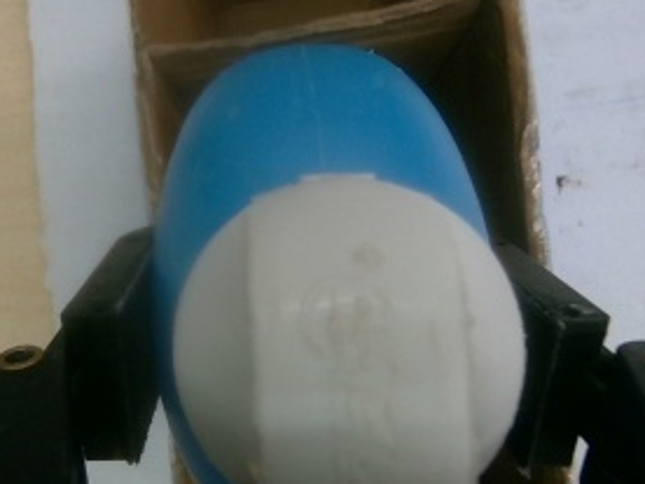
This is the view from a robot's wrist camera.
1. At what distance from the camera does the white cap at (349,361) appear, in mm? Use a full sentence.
From where the picture was taken, the white cap at (349,361) is about 54 millimetres away.
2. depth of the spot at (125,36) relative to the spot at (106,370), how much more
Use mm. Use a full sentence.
The spot at (125,36) is more remote from the camera than the spot at (106,370) by 233 millimetres.
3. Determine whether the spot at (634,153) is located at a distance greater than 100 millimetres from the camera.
Yes
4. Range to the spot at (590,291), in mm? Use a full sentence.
The camera is separated from the spot at (590,291) by 295 millimetres.
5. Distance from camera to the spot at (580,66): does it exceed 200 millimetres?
Yes
